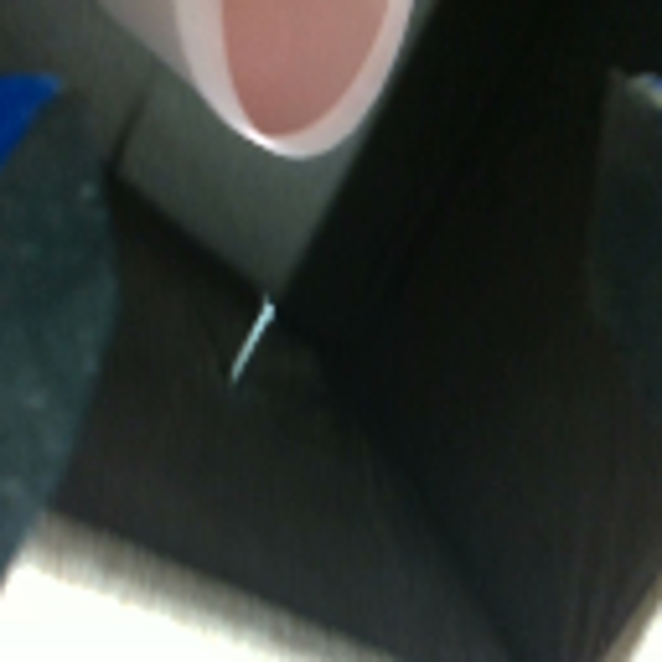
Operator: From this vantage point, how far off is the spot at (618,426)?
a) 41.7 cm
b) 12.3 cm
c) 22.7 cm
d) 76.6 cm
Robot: c
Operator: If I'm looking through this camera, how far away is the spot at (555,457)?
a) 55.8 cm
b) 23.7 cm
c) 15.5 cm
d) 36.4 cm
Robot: b
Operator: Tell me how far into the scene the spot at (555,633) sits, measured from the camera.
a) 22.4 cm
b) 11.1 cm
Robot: a
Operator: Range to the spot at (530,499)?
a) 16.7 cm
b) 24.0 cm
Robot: b
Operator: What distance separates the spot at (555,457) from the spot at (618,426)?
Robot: 2.3 cm.
